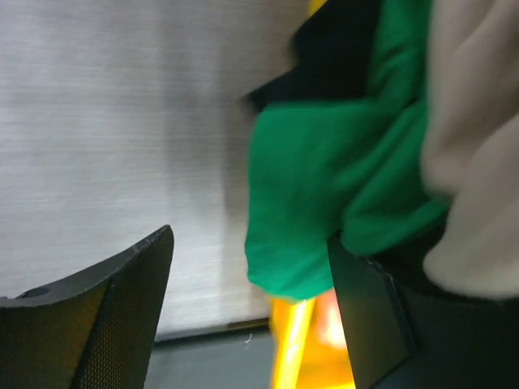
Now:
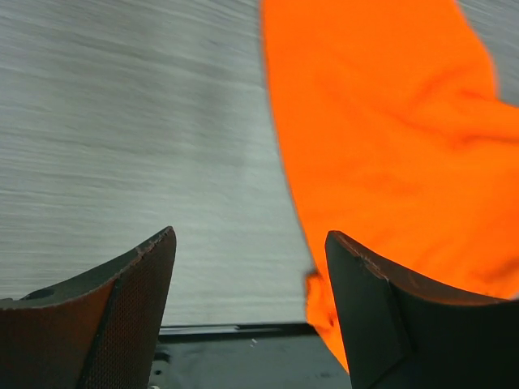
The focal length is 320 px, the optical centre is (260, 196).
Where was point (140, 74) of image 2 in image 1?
out of view
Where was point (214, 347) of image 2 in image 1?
[197, 354]
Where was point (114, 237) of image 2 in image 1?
[11, 235]
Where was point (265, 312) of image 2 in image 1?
[257, 306]
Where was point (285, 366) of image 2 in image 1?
hidden
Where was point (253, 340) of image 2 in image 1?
[247, 341]
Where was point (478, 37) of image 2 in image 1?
out of view
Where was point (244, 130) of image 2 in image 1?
[168, 48]
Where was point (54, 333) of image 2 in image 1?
on the gripper
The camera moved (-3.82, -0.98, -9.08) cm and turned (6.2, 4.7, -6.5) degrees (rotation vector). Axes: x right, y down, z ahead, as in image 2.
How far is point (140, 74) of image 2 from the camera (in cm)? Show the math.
Same point in image 1: out of view, so can't triangulate
Depth ≈ 21.4 cm
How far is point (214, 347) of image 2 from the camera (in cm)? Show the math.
Same point in image 1: (197, 354)
Lens distortion: small
With the camera's turn undone = (197, 354) rotated by (-6.2, -4.7, 6.5) degrees = (143, 393)
Parallax in x = 143 - 214 = -71 px
Pixels from centre = 143 - 260 = -117 px
Depth = (focal length · move right - pixels from centre · move ahead) / parallax = (320 · (-3.82) - (-117) · (-9.08)) / (-71) = (-1222.4 - 1062.36) / (-71) = -2284.76 / (-71) = 32.2 cm
